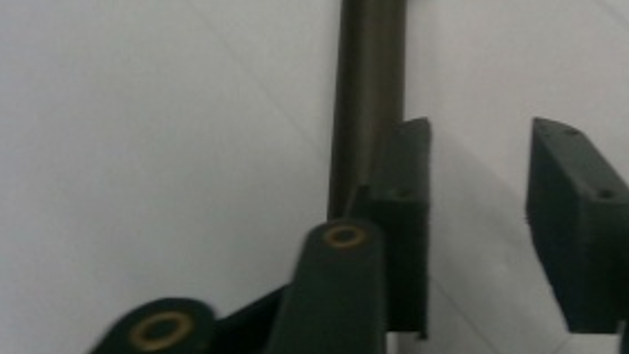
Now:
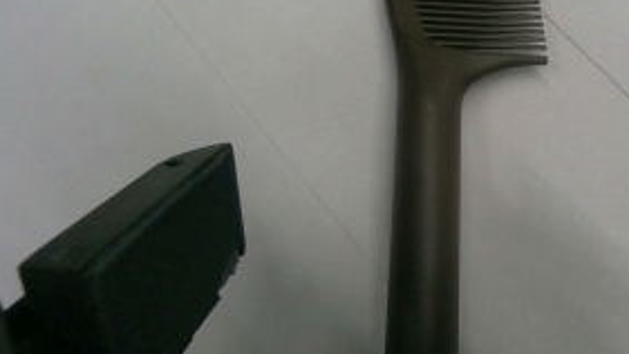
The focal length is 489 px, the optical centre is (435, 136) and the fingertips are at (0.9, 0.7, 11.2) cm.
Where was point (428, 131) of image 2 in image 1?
[371, 12]
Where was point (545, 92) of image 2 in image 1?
out of view
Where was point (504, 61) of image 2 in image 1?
out of view
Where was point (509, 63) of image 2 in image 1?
out of view
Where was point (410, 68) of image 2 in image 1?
out of view
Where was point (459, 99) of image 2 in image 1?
out of view
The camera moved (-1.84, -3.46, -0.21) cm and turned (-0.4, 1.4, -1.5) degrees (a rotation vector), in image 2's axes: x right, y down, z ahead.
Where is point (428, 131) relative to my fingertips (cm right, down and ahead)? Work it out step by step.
In image 1: (371, 12)
Lens distortion: small
Corrected for the turn = (371, 12) rotated by (0.4, -1.4, 1.5) degrees = (362, 6)
Disparity in y = 6 - 131 = -125 px
Pixels from centre = 6 - 136 = -130 px
Depth = (focal length · move down - pixels from centre · move ahead) / disparity = (489 · (-3.46) - (-130) · (-0.21)) / (-125) = (-1691.94 - 27.3) / (-125) = -1719.24 / (-125) = 13.8 cm
Right of the camera = (x - centre x) · depth / focal length = (428 - 435) · 13.8 / 489 = -0.2 cm
Down from the camera = (y - centre y) · depth / focal length = (131 - 136) · 13.8 / 489 = -0.1 cm
Offset = (right, down, depth) - fingertips = (-0.2, -0.1, 13.8) - (0.9, 0.7, 11.2) = (-1.1, -0.8, 2.6) cm
Between the fingers? no
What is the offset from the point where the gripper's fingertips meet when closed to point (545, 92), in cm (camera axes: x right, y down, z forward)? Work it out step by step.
In image 1: out of view, so can't triangulate
Depth by eye ≈ 15.2 cm
Right of the camera = (x - centre x) · depth / focal length = (545 - 435) · 15.2 / 489 = 3.4 cm
Down from the camera = (y - centre y) · depth / focal length = (92 - 136) · 15.2 / 489 = -1.4 cm
Offset = (right, down, depth) - fingertips = (3.4, -1.4, 15.2) - (0.9, 0.7, 11.2) = (2.5, -2.1, 4.0) cm
Between the fingers? no
